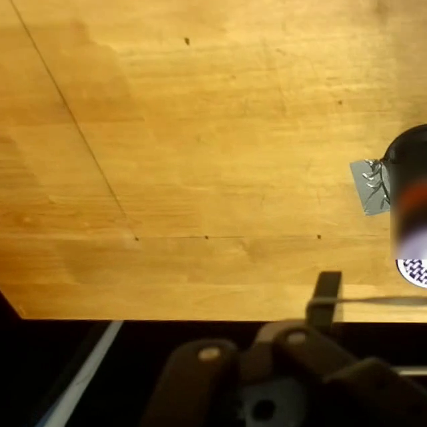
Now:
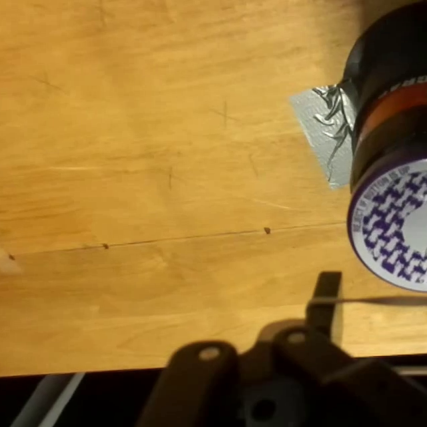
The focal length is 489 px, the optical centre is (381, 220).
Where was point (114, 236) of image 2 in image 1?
[214, 231]
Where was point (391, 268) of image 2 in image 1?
[414, 276]
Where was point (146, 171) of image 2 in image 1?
[247, 194]
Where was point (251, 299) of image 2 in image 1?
[298, 279]
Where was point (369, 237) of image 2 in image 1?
[405, 262]
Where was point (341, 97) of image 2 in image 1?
[381, 166]
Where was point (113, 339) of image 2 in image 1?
[192, 299]
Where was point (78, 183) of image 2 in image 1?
[199, 197]
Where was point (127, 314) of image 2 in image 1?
[208, 282]
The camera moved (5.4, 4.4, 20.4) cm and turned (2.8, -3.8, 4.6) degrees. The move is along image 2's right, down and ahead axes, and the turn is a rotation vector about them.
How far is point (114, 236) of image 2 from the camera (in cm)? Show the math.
In image 1: (214, 231)
Lens distortion: small
With the camera's turn undone = (214, 231) rotated by (-2.8, 3.8, -4.6) degrees = (251, 266)
Parallax in x = 251 − 114 = 137 px
Pixels from centre = 251 − 381 = -130 px
Depth = (focal length × move right − pixels from centre × move ahead) ÷ parallax = (489 × 5.4 − (-130) × 20.4) ÷ 137 = (2640.6 − (-2652)) ÷ 137 = 5292.6 ÷ 137 = 38.6 cm
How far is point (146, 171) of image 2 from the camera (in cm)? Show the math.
In image 1: (247, 194)
Lens distortion: small
With the camera's turn undone = (247, 194) rotated by (-2.8, 3.8, -4.6) degrees = (281, 227)
Parallax in x = 281 − 146 = 135 px
Pixels from centre = 281 − 381 = -100 px
Depth = (focal length × move right − pixels from centre × move ahead) ÷ parallax = (489 × 5.4 − (-100) × 20.4) ÷ 135 = (2640.6 − (-2040)) ÷ 135 = 4680.6 ÷ 135 = 34.7 cm
